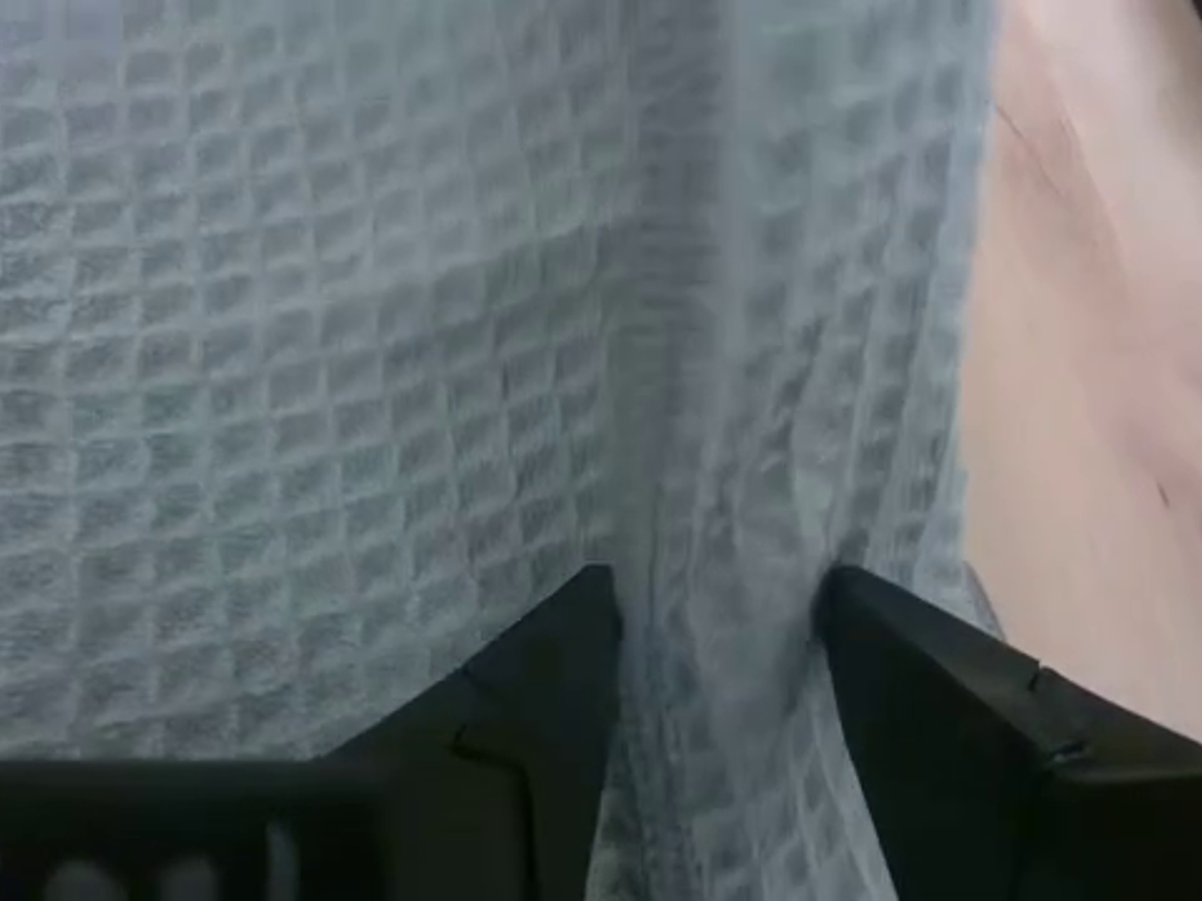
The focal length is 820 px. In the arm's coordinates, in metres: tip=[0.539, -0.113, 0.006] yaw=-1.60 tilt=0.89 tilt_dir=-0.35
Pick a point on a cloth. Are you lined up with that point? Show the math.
Cloth: at (714, 601)
Spot straight below the gripper: (722, 592)
Offset right in the image ≈ -0.004 m
Offset up in the image ≈ -0.003 m
Image right, in the arm's axes = (cos(yaw), sin(yaw)) = (cos(-1.60), sin(-1.60)) = (-0.029, -1.000)
Image up, in the arm's axes = (-sin(yaw), cos(yaw)) = (1.000, -0.029)
Move = offset right × image right + offset up × image up = -0.004 × (-0.029, -1.000) + (-0.003) × (1.000, -0.029) = (-0.003, 0.004) m
Target = tip + move = (0.539, -0.113) + (-0.003, 0.004) = (0.536, -0.109) m
Distance to move = √((-0.003)² + 0.004²) = 0.005 m
Lined up (within 0.02 m)? 0.005 < 0.02, so yes
